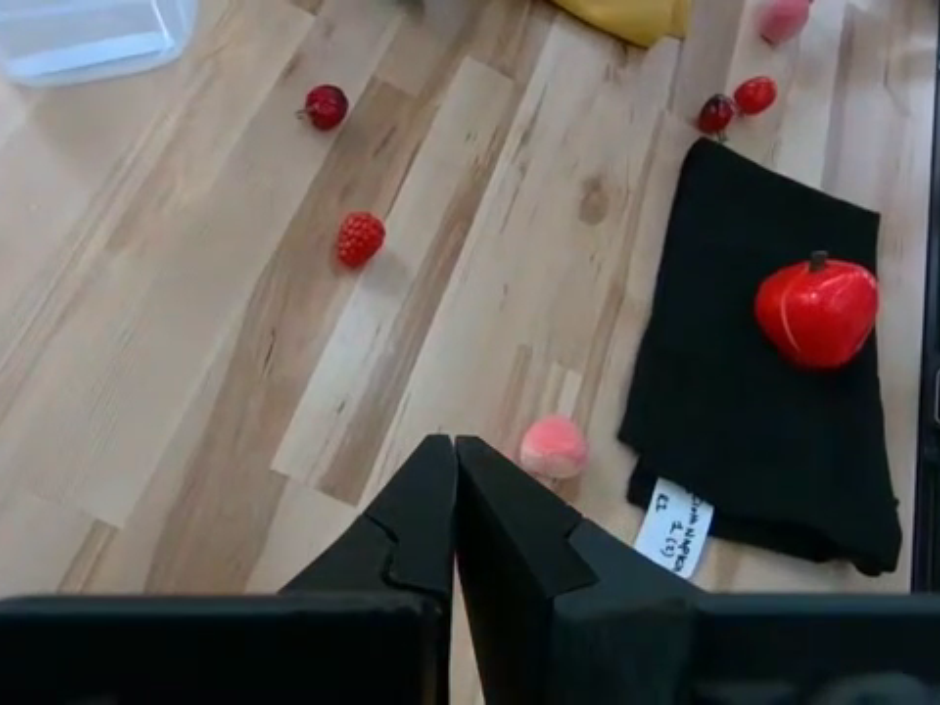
Q: Check the distance from my fingertips to the black cloth at x=756, y=429.
a) 0.308 metres b) 0.172 metres
A: a
Q: Is it a move to the right to line the TCP up with the strawberry toy at x=359, y=241?
a) No b) Yes
A: a
Q: how far is the white tag off the gripper centerline, left or right?
a) left 0.125 metres b) right 0.125 metres
A: b
Q: Are my finger tips less than 0.4 metres off from the pink ball at x=555, y=447?
a) Yes b) No
A: a
Q: Where is the strawberry toy at x=359, y=241 vertically relative to where my hand is pointing, in the wrist camera image?
A: Up 0.002 metres.
Q: How far up or down in the gripper frame must the TCP shift to be aligned with the white tag?
a) down 0.147 metres b) up 0.147 metres
A: a
